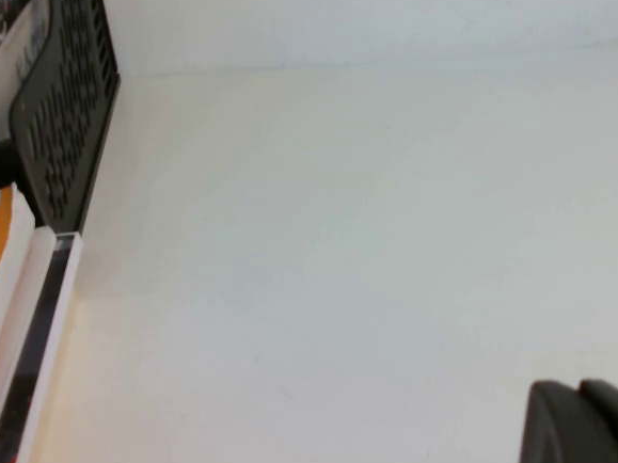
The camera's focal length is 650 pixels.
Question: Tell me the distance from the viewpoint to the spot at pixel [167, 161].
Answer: About 46.5 cm.

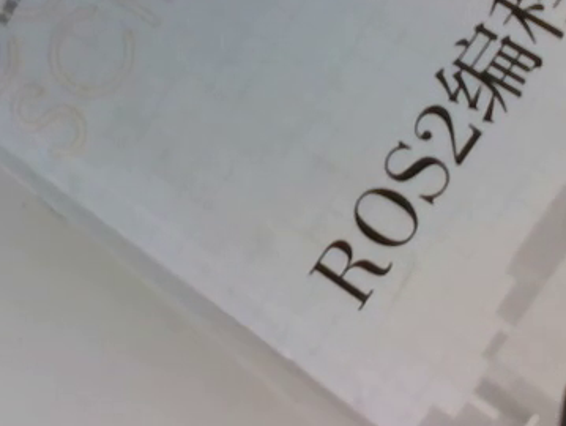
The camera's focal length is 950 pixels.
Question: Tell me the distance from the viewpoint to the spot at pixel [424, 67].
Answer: About 24.5 cm.

